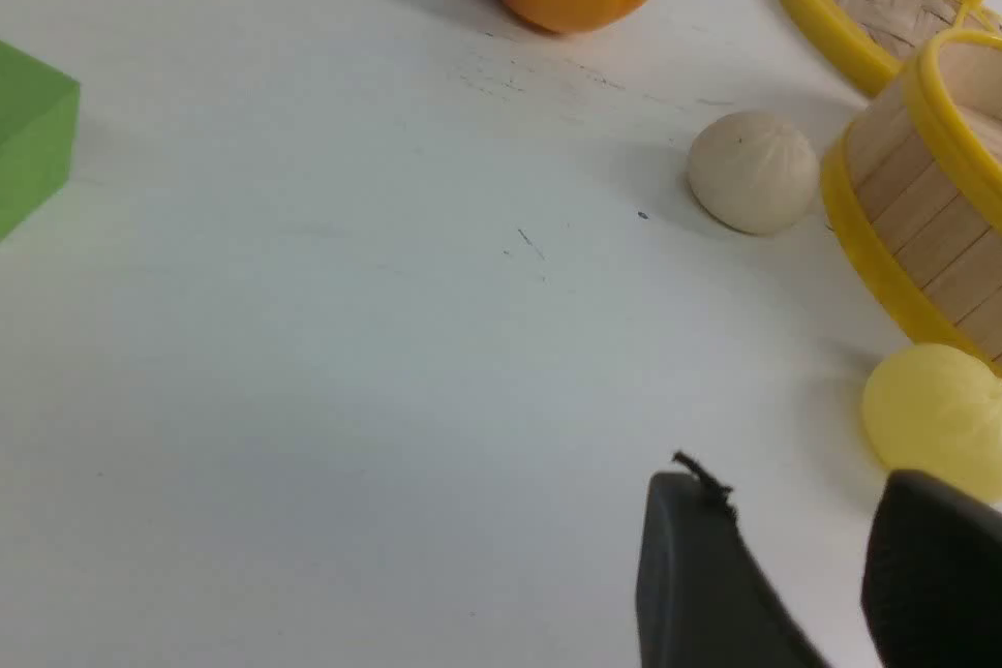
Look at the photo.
To grasp the cream-white bun @ <752, 173>, the gripper must open about 2.0 inches.
As far as I can tell, the pale yellow bun @ <944, 421> is 11.4 inches from the camera.
